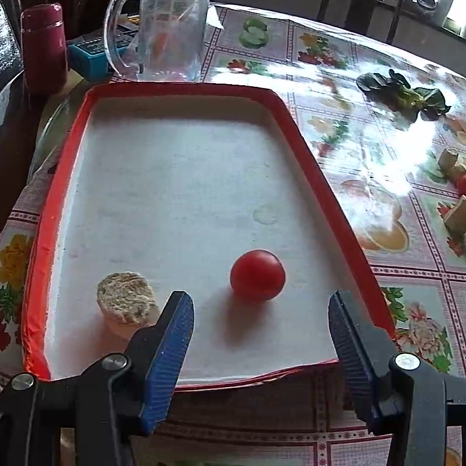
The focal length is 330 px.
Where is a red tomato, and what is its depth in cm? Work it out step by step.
Pixel: (256, 276)
Opposite edges: (230, 275), (285, 275)
Size in pixels = 285 - 230 = 55 px
Actual size: about 3.3 cm
Depth = focal length * actual size / size in pixels = 330 * 3.3 / 55 = 19.8 cm
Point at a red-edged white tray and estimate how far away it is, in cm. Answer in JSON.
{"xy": [174, 180], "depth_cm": 26.7}
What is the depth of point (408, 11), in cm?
138.2
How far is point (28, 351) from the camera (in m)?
0.120
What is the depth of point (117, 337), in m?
0.167
